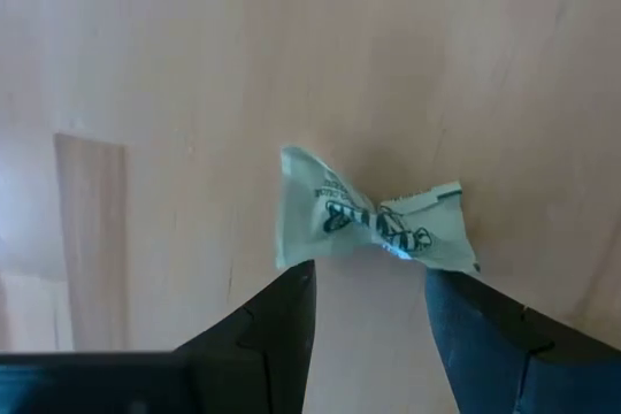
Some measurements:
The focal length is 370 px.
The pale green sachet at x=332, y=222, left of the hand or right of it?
left

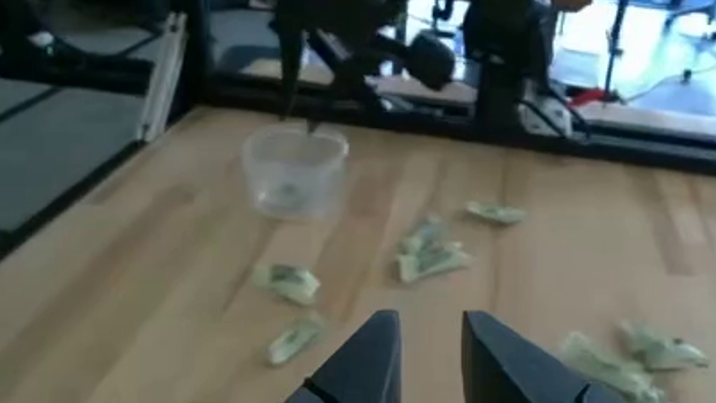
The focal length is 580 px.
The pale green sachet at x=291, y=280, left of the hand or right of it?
left

